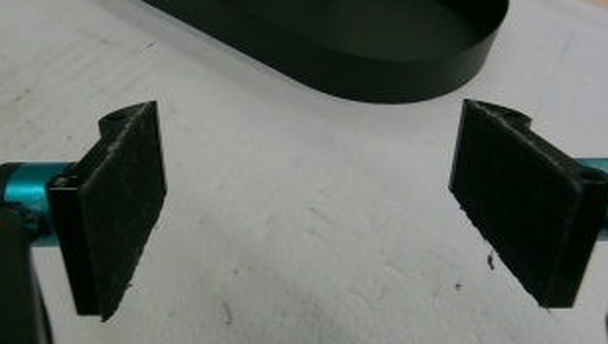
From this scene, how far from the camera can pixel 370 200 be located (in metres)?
0.20

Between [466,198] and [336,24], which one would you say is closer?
[466,198]

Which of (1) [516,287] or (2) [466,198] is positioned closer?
(2) [466,198]

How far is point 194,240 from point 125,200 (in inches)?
3.63

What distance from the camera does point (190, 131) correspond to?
8.38 inches

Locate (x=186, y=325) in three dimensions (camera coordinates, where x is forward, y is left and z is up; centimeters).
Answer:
(15.5, 4.3, -5.5)

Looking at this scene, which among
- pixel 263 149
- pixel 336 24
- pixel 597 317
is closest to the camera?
pixel 597 317

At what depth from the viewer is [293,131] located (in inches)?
8.56

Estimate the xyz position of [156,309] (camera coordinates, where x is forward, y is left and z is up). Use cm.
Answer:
(15.7, 5.4, -5.1)

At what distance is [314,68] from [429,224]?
0.10 m

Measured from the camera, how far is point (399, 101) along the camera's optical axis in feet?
0.77

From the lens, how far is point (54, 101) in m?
0.22

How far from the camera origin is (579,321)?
0.17 meters

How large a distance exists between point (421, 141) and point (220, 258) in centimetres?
11.5

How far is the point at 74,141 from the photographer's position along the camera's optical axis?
0.20 meters

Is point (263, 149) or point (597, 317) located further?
point (263, 149)

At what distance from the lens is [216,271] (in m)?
0.17

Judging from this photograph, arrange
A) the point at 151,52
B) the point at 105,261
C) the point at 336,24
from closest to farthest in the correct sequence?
the point at 105,261 < the point at 151,52 < the point at 336,24

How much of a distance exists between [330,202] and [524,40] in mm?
184

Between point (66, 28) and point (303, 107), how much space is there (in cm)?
16.5

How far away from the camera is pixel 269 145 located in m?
0.21

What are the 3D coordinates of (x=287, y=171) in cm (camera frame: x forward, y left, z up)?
(20.2, 0.8, 0.1)

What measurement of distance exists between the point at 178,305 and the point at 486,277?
0.12m
